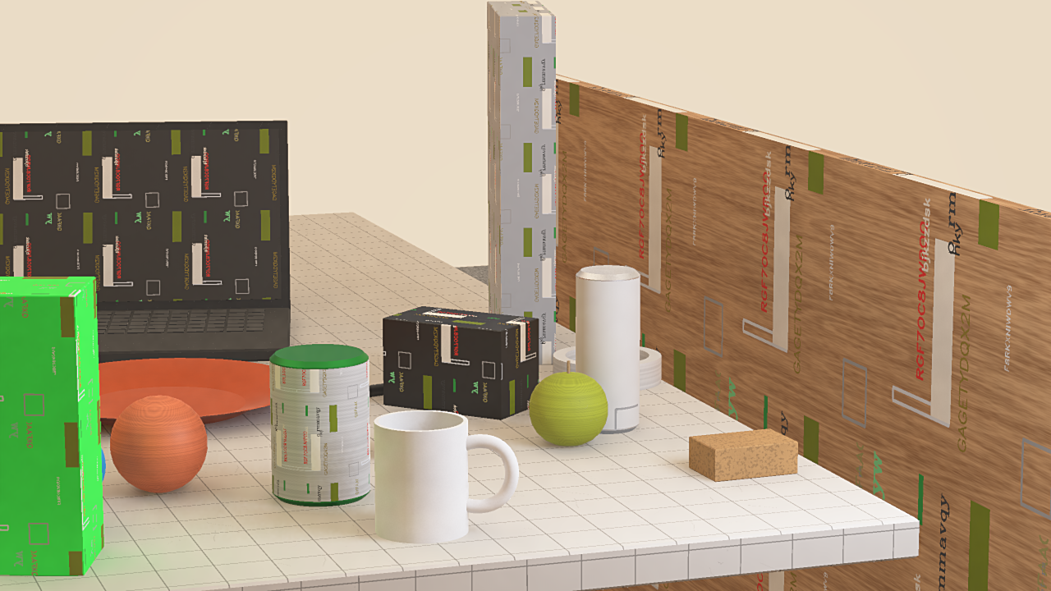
Q: How far is the box seen at 743,455 to the mug seen at 430,476?
A: roughly 0.30m
Q: Can you tell how far pixel 57,386 is from the camera?
A: roughly 1.76m
Q: Give the depth of the box seen at 743,455 relative to the camera.
A: roughly 2.03m
Q: how far is it pixel 53,487 to the ball seen at 158,444
A: roughly 0.20m
Q: Pixel 119,125 closer than the mug seen at 430,476? (yes/no)
A: no
